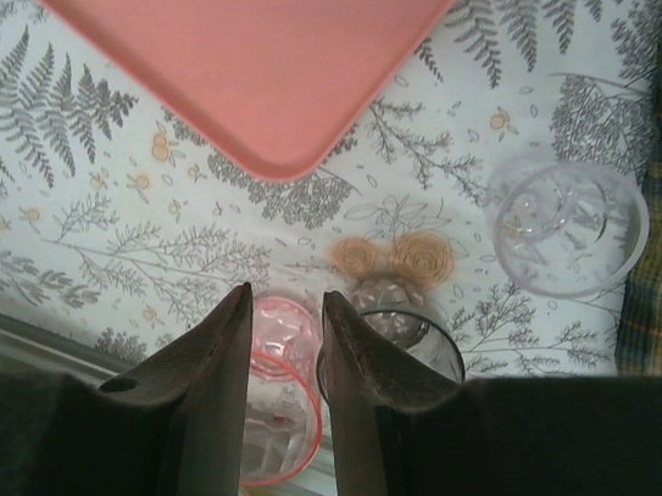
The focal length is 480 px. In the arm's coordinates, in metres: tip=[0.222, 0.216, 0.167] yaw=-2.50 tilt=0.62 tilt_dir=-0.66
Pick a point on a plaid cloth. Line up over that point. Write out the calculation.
Plaid cloth: pixel (654, 251)
Going straight down, the gripper lands at: (338, 200)
Gap right in the picture ≈ 0.172 m
Gap up in the picture ≈ -0.017 m
Picture right, in the arm's axes = (cos(yaw), sin(yaw)) = (cos(-2.50), sin(-2.50)) = (-0.801, -0.598)
Picture up, in the arm's axes = (-sin(yaw), cos(yaw)) = (0.598, -0.801)
Move = gap right · picture right + gap up · picture up = 0.172 · (-0.801, -0.598) + (-0.017) · (0.598, -0.801) = (-0.148, -0.089) m
New position = tip + move = (0.222, 0.216) + (-0.148, -0.089) = (0.074, 0.127) m
Length of the move = √((-0.148)² + (-0.089)²) = 0.173 m
Lined up before the move (within 0.02 m)? 0.173 ≥ 0.02, so no
